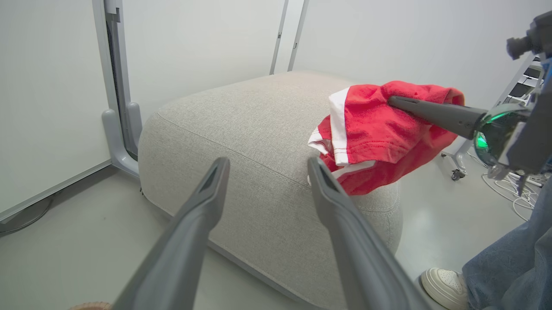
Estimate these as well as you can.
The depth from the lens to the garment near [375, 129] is 20.1 cm.
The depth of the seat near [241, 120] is 42.6 cm.
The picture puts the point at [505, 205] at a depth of 104.7 cm.
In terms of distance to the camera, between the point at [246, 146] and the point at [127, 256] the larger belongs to the point at [127, 256].
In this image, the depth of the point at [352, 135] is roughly 20.5 cm.
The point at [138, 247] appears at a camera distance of 52.2 cm.
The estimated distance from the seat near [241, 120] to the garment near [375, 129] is 28.2 cm.
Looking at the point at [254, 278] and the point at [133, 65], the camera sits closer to the point at [254, 278].
